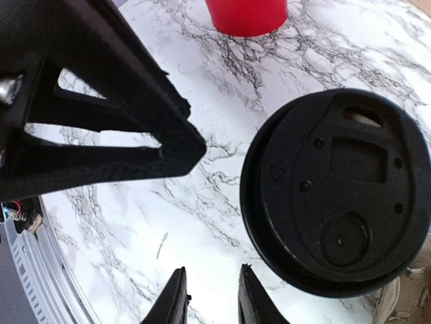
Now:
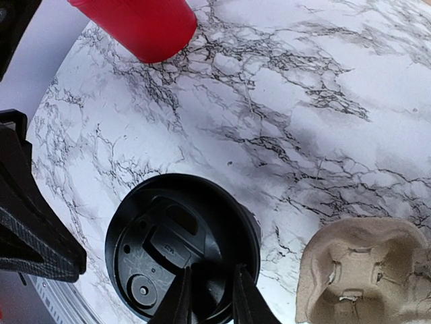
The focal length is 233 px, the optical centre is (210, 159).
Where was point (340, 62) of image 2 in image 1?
[419, 95]
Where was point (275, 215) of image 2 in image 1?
hidden
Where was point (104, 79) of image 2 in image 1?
[167, 36]
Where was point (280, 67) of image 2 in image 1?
[369, 81]
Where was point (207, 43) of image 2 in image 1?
[298, 35]
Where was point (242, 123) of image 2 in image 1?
hidden
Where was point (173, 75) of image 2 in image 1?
[258, 54]
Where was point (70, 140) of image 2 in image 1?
hidden
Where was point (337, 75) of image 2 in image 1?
[415, 105]
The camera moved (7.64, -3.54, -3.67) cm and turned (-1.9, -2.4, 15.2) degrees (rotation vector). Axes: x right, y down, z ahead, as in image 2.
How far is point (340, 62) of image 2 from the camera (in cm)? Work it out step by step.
In image 1: (419, 95)
Lens distortion: too large to triangulate
Estimated depth ≈ 20.2 cm
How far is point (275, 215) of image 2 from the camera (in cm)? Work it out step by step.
In image 1: hidden, so can't triangulate
Estimated depth ≈ 20.0 cm
